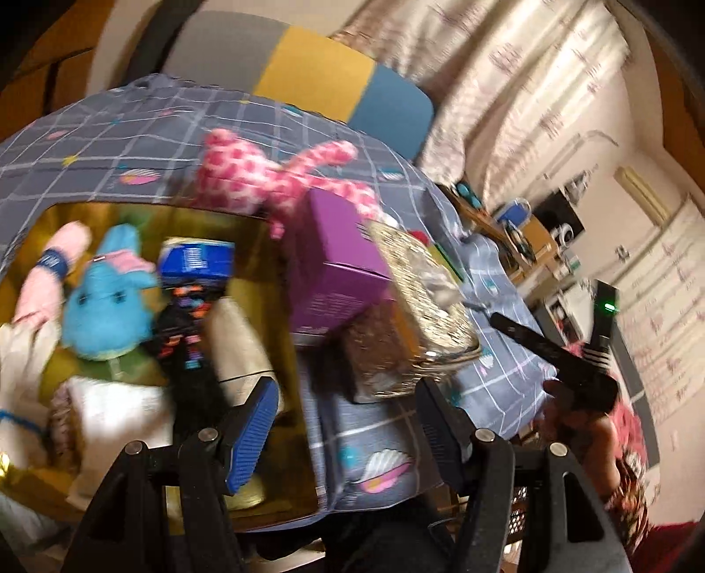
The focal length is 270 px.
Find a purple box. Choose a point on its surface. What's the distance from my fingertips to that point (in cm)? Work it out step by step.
Where the fingertips would meet: at (345, 378), depth: about 13.1 cm
Purple box: at (336, 269), depth: about 17.9 cm
Forward = object depth - fingertip depth = 17.9 - 13.1 = 4.8 cm
Right of the fingertips: about -0.6 cm
Down from the fingertips: about -6.0 cm
Straight-line distance = sqrt(forward^2 + right^2 + down^2) = sqrt(4.8^2 + (-0.6)^2 + (-6.0)^2) = 7.7 cm
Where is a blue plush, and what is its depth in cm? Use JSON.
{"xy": [121, 329], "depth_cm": 14.1}
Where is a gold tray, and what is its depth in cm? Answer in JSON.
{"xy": [285, 468], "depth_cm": 17.6}
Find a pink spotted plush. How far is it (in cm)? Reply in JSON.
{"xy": [236, 180], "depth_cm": 25.3}
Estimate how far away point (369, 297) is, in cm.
21.7
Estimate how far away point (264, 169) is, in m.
0.274
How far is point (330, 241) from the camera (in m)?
0.187
